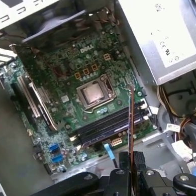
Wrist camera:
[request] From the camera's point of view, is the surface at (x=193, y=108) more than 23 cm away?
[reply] Yes
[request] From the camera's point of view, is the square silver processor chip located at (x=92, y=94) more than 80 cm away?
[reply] No
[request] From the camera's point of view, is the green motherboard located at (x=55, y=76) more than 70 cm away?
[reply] No
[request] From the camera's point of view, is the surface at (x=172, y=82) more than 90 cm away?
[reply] No
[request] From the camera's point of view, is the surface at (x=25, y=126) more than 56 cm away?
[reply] No
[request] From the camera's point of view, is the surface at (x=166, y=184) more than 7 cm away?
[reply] Yes
